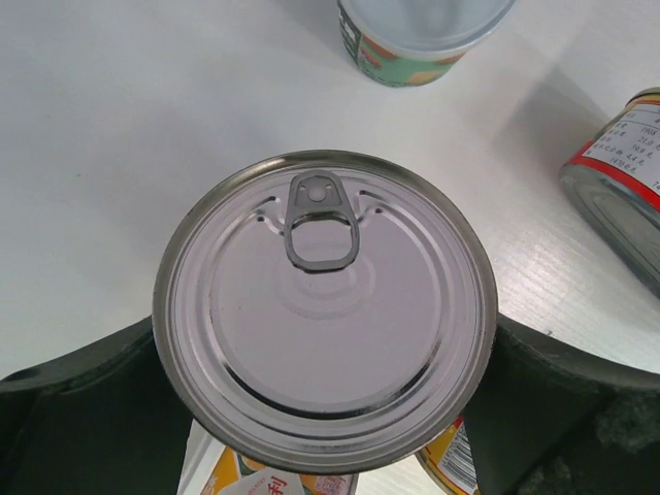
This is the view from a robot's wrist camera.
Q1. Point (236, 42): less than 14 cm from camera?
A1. Nope.

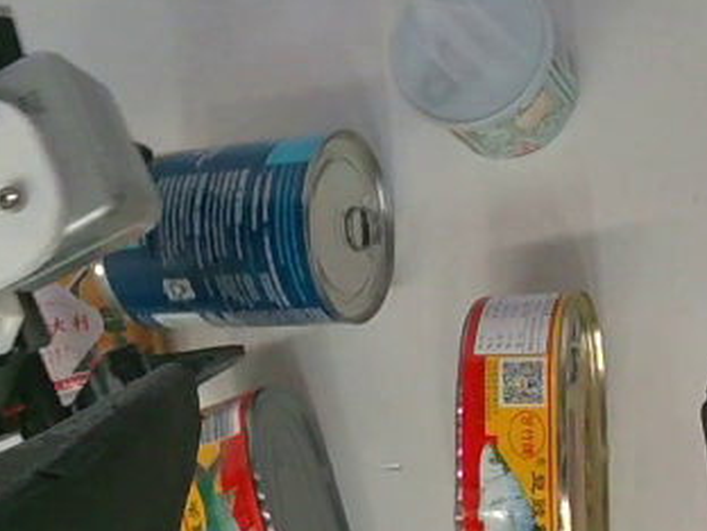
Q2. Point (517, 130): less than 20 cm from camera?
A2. Nope.

